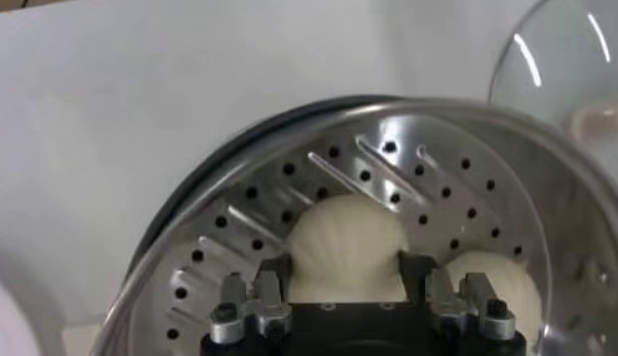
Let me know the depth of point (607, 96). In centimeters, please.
44.8cm
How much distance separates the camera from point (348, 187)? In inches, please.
9.7in
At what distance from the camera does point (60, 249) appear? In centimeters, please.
35.7cm
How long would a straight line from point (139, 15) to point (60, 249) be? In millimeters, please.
207mm
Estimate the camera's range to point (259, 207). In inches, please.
9.2in
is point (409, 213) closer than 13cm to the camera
no
